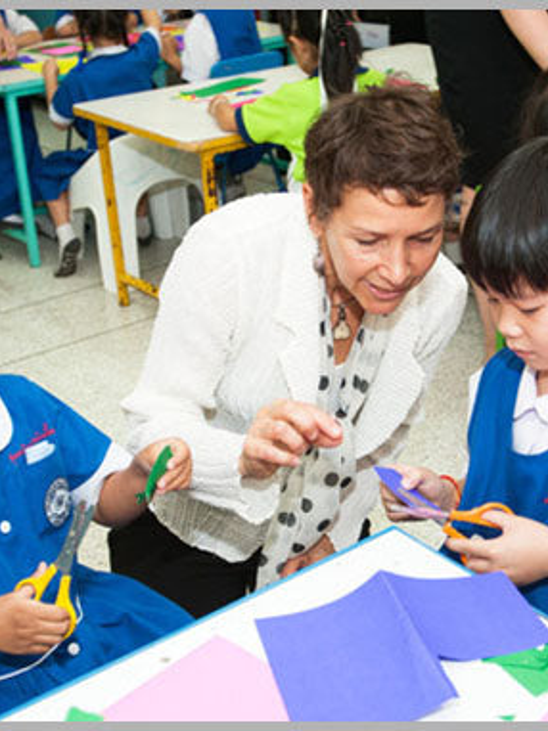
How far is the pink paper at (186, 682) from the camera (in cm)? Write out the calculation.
Opposite edges: (101, 711), (286, 711)
True span ≈ 18.0 cm
Span in the image = 286 − 101 = 185 px
Focal length ≈ 1000 px
Distance = focal length × true span / span in the image = 1000 × 18.0 / 185 = 97.3 cm
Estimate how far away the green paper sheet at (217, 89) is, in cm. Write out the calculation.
Opposite edges: (181, 92), (260, 83)
True span ≈ 31.5 cm
Span in the image = √((260 − 181)² + (92 − 83)²) = 80 px
Distance = focal length × true span / span in the image = 1000 × 31.5 / 80 = 393.8 cm
